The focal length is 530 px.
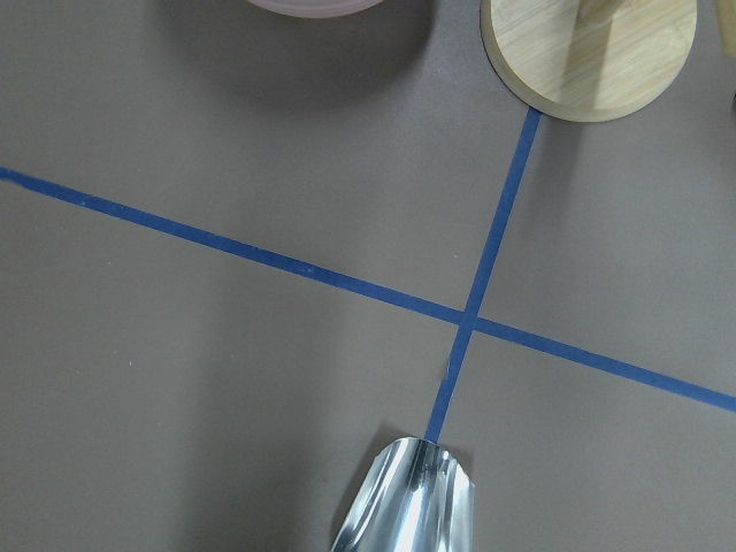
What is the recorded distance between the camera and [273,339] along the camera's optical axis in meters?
0.378

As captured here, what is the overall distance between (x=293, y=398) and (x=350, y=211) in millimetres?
139

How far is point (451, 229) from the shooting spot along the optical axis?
14.93 inches

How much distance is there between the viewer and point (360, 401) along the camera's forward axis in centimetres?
37.7

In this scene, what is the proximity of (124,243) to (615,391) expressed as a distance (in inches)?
14.37

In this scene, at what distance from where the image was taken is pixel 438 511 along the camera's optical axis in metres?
0.357

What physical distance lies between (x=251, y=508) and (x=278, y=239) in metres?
0.192

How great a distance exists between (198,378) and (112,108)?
203mm

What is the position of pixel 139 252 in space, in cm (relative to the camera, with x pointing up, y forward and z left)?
(1.6, 37.9, 16.4)

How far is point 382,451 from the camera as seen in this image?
1.199 ft

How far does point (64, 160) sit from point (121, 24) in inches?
4.18

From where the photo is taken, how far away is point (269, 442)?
14.84 inches

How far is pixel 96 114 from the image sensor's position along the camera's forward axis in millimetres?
381

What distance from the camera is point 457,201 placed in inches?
14.95

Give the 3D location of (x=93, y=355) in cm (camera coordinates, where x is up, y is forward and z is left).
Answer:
(-5.8, 37.8, 19.6)

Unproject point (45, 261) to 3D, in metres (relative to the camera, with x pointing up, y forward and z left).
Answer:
(0.009, 0.379, 0.232)

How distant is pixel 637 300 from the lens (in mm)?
378

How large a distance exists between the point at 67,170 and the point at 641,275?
417 mm
